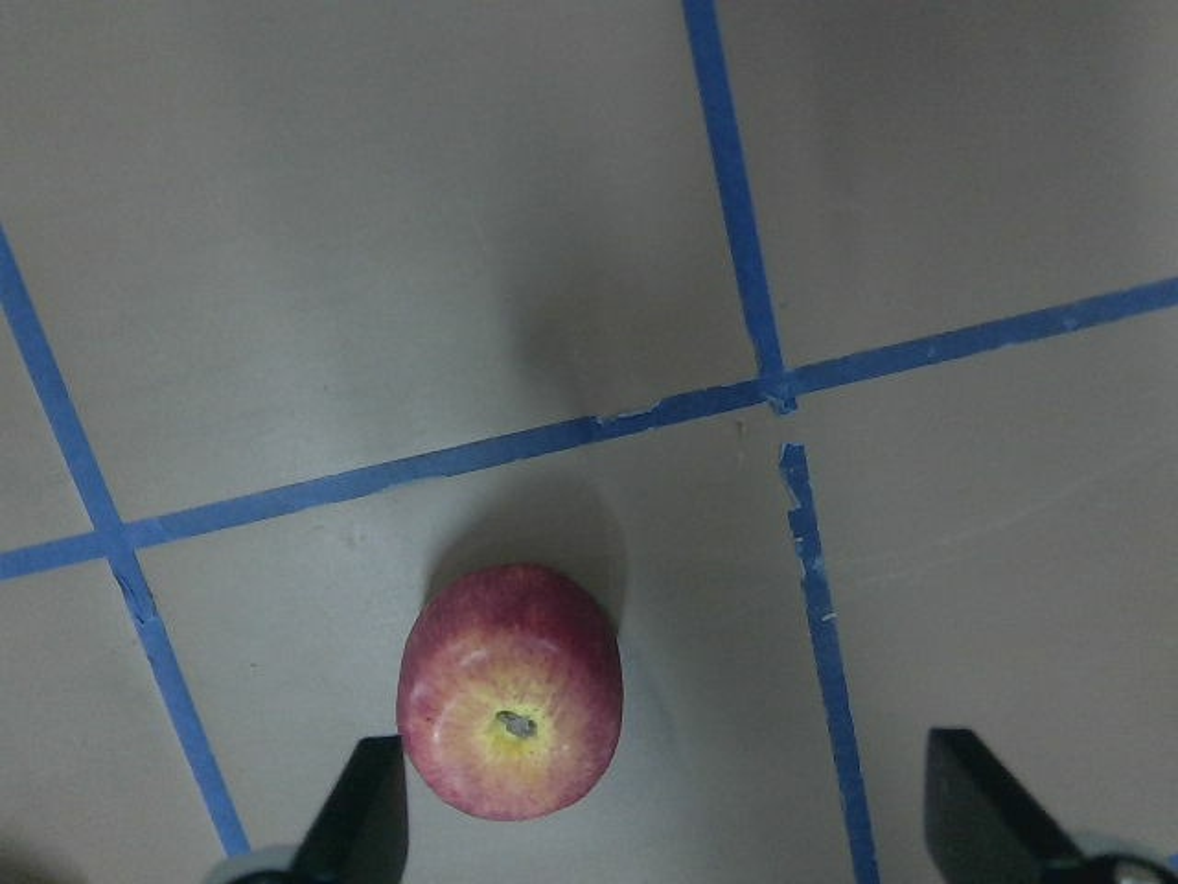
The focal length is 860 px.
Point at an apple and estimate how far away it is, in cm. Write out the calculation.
Position in the image: (508, 691)
Opposite edges: (509, 566), (509, 820)
Size in pixels = 820 − 566 = 254 px
Actual size ≈ 8.1 cm
Distance = focal length × actual size ÷ size in pixels = 860 × 8.1 ÷ 254 = 27.4 cm
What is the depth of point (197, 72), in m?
0.26
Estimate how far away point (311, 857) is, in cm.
11.2
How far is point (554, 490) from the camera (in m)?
0.30
